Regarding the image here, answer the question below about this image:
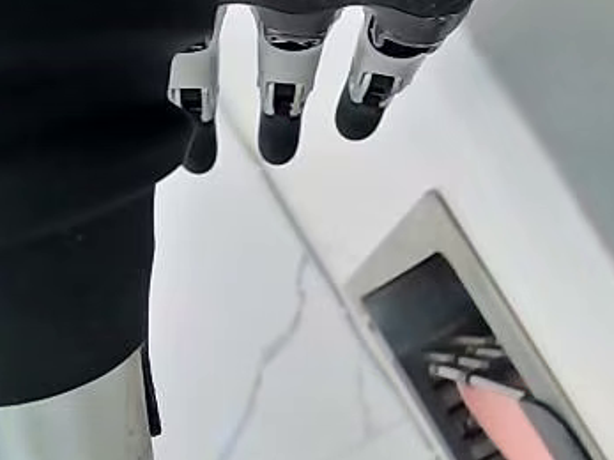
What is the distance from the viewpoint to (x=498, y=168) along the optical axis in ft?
0.61

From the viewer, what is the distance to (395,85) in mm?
154

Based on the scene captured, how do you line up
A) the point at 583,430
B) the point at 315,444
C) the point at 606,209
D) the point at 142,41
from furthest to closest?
1. the point at 315,444
2. the point at 583,430
3. the point at 606,209
4. the point at 142,41

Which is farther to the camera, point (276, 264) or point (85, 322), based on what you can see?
point (276, 264)

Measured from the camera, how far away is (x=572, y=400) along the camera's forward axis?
0.21 metres

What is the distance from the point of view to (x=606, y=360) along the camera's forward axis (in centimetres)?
18.2

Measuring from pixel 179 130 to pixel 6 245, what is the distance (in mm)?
22

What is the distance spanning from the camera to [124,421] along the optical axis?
64 millimetres

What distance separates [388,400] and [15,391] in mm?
640

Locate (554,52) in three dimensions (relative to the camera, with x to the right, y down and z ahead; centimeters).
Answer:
(7.0, -5.1, 17.5)

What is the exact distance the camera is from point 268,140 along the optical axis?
0.18 meters

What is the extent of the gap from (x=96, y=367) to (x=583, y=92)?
0.16m

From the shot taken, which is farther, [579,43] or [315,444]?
[315,444]

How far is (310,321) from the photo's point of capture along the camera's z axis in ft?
2.19

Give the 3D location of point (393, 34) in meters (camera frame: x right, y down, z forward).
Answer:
(0.019, -0.043, 0.129)

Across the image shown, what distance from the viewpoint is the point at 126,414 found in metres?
0.06

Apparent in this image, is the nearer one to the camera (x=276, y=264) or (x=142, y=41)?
(x=142, y=41)

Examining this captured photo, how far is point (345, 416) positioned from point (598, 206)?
538 mm

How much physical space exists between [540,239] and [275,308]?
0.51m

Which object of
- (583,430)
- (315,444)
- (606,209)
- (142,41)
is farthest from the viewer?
(315,444)

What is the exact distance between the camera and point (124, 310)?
0.06 m

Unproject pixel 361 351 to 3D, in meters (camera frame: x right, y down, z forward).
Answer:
(0.066, 0.149, 0.664)
